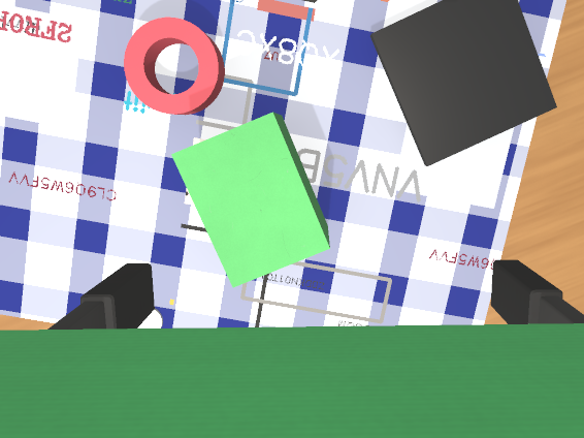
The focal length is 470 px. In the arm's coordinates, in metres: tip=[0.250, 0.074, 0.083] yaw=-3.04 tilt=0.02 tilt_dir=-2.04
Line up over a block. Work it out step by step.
Block: pixel (254, 198)
Going straight down, the gripper lands at: (320, 202)
Error right in the picture: about -0.035 m
Error up in the picture: about 0.013 m
Picture right, in the arm's axes = (cos(yaw), sin(yaw)) = (cos(-3.04), sin(-3.04)) = (-0.995, -0.101)
Picture up, in the arm's axes = (-sin(yaw), cos(yaw)) = (0.101, -0.995)
Move = error right * picture right + error up * picture up = -0.035 * (-0.995, -0.101) + 0.013 * (0.101, -0.995) = (0.036, -0.009) m
New position = tip + move = (0.250, 0.074) + (0.036, -0.009) = (0.286, 0.065) m
Distance to move = sqrt(0.036^2 + (-0.009)^2) = 0.037 m
Lined up already (within 0.02 m)? 0.037 >= 0.02, so no
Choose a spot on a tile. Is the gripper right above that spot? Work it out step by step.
Tile: pixel (464, 69)
Going straight down, the gripper lands at: (320, 202)
Error right in the picture: about 0.090 m
Error up in the picture: about 0.083 m
Picture right, in the arm's axes = (cos(yaw), sin(yaw)) = (cos(-3.04), sin(-3.04)) = (-0.995, -0.101)
Picture up, in the arm's axes = (-sin(yaw), cos(yaw)) = (0.101, -0.995)
Move = error right * picture right + error up * picture up = 0.090 * (-0.995, -0.101) + 0.083 * (0.101, -0.995) = (-0.081, -0.092) m
New position = tip + move = (0.250, 0.074) + (-0.081, -0.092) = (0.169, -0.018) m
Distance to move = sqrt((-0.081)^2 + (-0.092)^2) = 0.123 m
Lined up (within 0.02 m)? 0.123 >= 0.02, so no
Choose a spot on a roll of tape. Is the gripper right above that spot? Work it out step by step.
Roll of tape: pixel (147, 58)
Going straight down, the gripper lands at: (320, 202)
Error right in the picture: about -0.101 m
Error up in the picture: about 0.090 m
Picture right, in the arm's axes = (cos(yaw), sin(yaw)) = (cos(-3.04), sin(-3.04)) = (-0.995, -0.101)
Picture up, in the arm's axes = (-sin(yaw), cos(yaw)) = (0.101, -0.995)
Move = error right * picture right + error up * picture up = -0.101 * (-0.995, -0.101) + 0.090 * (0.101, -0.995) = (0.110, -0.079) m
New position = tip + move = (0.250, 0.074) + (0.110, -0.079) = (0.360, -0.005) m
Distance to move = sqrt(0.110^2 + (-0.079)^2) = 0.135 m
Lined up (within 0.02 m)? 0.135 >= 0.02, so no
